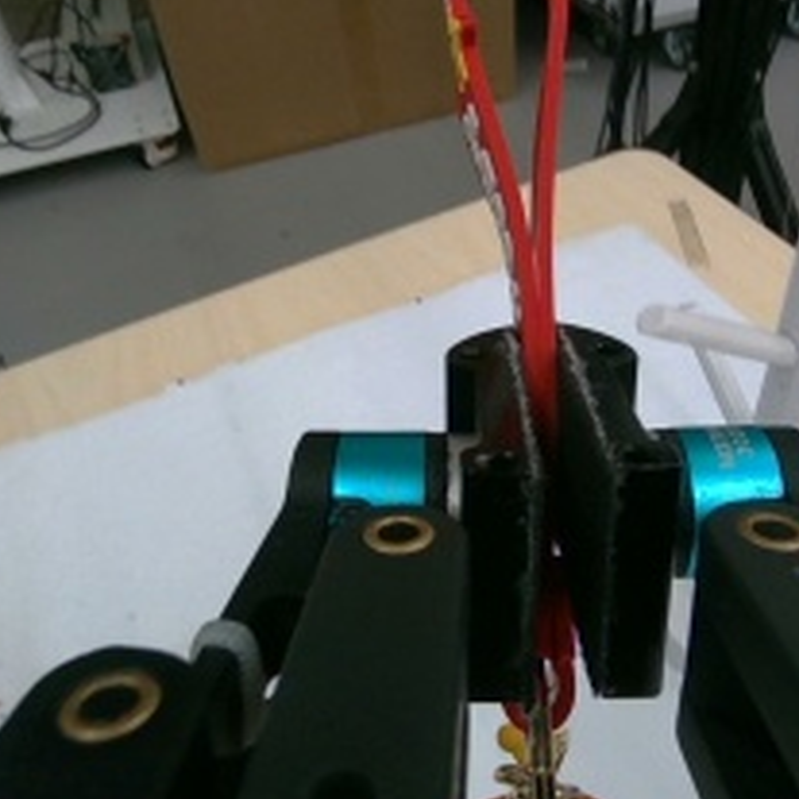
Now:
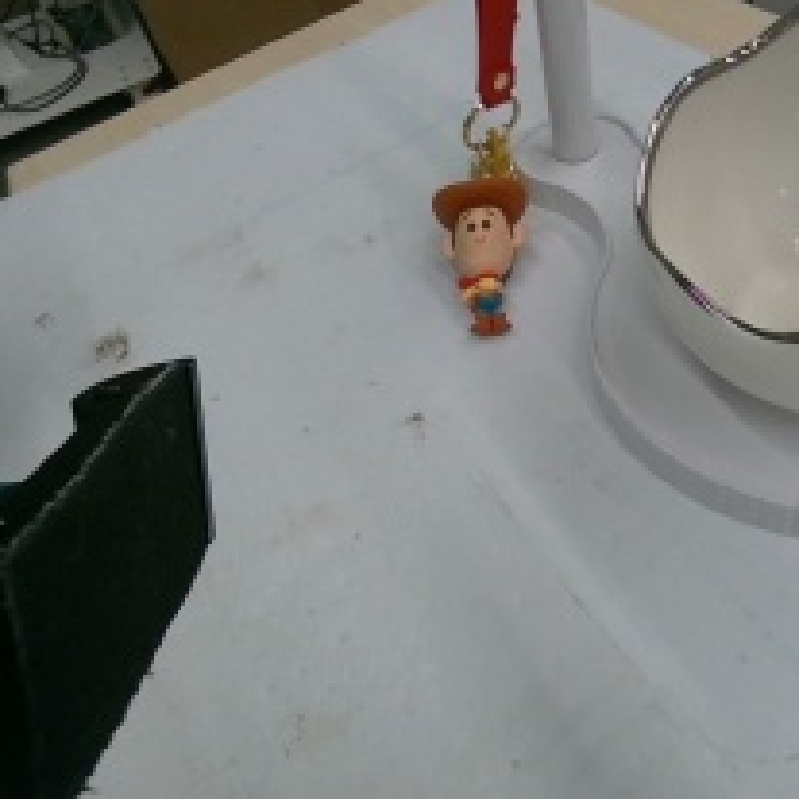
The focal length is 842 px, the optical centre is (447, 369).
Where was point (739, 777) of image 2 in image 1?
out of view
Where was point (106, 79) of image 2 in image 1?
[120, 127]
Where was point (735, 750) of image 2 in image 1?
out of view
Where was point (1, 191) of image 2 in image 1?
out of view
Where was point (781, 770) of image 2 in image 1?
out of view
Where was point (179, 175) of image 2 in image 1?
[198, 477]
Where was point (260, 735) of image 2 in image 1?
out of view
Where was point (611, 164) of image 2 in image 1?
hidden
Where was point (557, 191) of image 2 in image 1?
hidden
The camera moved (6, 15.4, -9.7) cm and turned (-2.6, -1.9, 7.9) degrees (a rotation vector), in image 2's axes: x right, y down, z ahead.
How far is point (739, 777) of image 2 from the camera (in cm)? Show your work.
In image 1: out of view, so can't triangulate
Depth: about 21.1 cm
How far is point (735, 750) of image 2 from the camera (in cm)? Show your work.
In image 1: out of view, so can't triangulate
Depth: about 21.6 cm
